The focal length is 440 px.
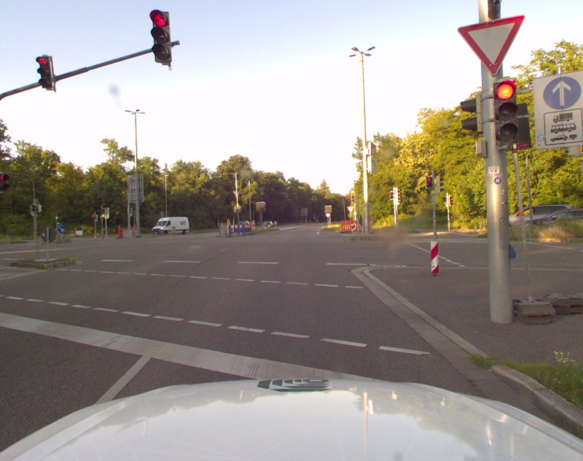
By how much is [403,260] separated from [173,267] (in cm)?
713

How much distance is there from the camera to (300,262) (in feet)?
45.0

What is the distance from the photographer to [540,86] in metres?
5.49

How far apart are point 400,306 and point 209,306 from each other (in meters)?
3.18

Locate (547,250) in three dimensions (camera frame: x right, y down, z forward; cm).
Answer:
(854, 64, 1470)

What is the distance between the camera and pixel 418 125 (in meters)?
68.6

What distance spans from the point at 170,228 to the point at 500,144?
59339mm

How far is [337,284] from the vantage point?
938cm

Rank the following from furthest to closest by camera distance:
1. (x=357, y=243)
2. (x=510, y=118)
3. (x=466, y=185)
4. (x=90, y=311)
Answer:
(x=466, y=185)
(x=357, y=243)
(x=90, y=311)
(x=510, y=118)

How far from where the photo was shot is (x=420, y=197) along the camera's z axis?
2430 inches

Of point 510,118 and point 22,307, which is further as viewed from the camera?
point 22,307

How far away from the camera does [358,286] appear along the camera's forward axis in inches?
355

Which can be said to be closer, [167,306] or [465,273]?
[167,306]

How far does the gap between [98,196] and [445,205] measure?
4904 centimetres

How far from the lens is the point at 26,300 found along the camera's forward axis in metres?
8.47

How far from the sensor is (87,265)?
15.3 metres

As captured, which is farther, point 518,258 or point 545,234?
point 545,234

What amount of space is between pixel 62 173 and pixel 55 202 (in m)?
4.64

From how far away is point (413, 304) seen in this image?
735cm

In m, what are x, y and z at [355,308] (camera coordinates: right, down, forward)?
(1.01, 1.22, 7.01)

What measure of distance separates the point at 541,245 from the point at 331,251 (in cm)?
765

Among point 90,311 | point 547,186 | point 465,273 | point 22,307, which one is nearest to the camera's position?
point 90,311

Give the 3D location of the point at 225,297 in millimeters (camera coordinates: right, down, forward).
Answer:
(-1262, 1237, 8270)
